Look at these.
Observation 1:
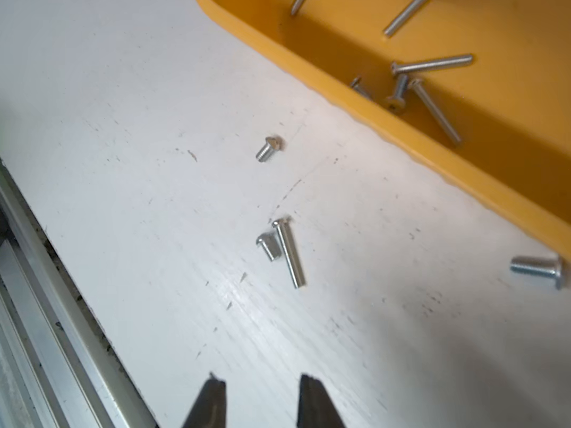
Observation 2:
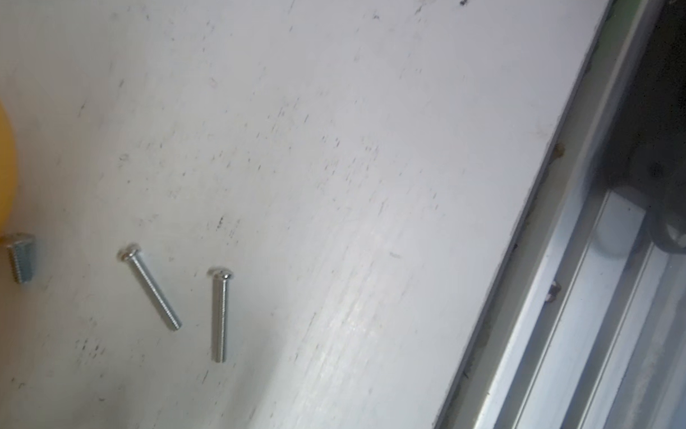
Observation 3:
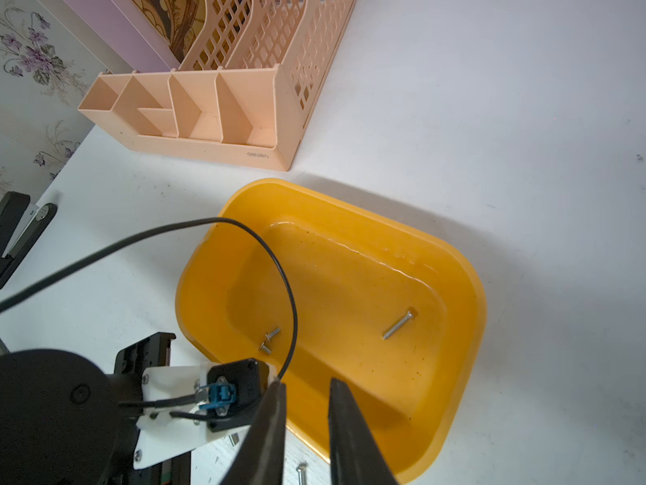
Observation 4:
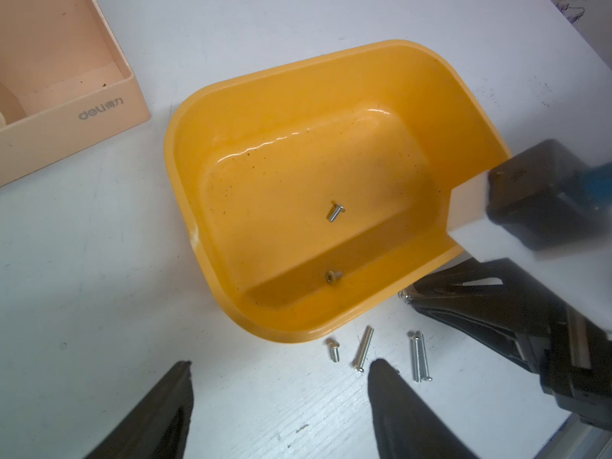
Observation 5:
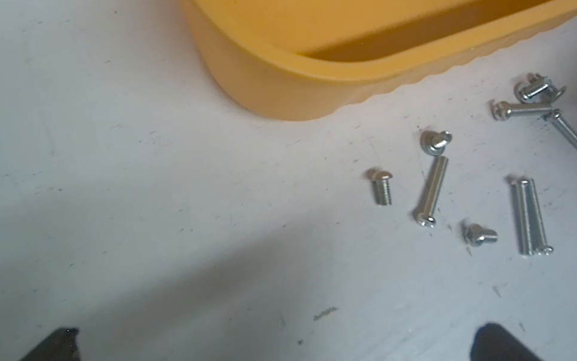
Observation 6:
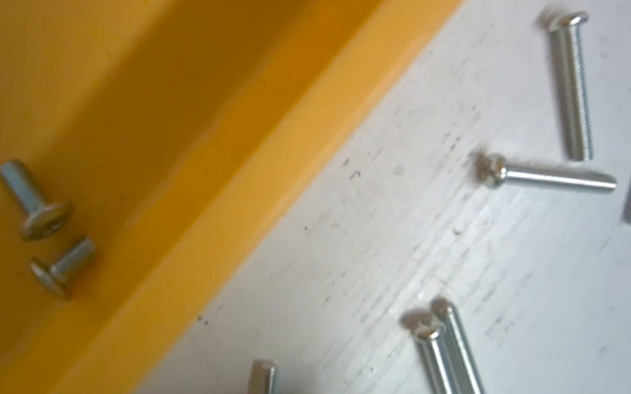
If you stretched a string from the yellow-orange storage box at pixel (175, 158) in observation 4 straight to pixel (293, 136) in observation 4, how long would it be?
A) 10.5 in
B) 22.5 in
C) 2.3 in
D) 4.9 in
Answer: D
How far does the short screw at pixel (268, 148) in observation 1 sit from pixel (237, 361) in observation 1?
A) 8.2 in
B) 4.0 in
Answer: B
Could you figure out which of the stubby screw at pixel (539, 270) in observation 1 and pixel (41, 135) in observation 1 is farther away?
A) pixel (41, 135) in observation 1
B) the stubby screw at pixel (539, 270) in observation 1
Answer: A
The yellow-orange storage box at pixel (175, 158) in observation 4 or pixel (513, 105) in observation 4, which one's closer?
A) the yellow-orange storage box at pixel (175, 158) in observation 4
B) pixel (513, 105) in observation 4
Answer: A
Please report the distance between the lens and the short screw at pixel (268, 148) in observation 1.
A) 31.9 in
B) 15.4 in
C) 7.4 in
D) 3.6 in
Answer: C
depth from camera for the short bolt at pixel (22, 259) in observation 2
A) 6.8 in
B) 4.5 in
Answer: B
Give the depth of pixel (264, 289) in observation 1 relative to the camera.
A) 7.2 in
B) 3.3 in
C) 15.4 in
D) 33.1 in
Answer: A
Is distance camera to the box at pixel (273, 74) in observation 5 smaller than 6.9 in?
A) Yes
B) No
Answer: A
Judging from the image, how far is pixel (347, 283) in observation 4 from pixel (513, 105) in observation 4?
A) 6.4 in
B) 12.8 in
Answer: B
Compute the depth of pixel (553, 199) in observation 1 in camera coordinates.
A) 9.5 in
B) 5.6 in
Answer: B
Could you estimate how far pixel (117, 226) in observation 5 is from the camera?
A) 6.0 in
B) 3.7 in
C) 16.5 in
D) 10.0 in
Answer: A
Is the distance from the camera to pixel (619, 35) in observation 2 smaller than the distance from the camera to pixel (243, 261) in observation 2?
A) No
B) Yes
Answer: A
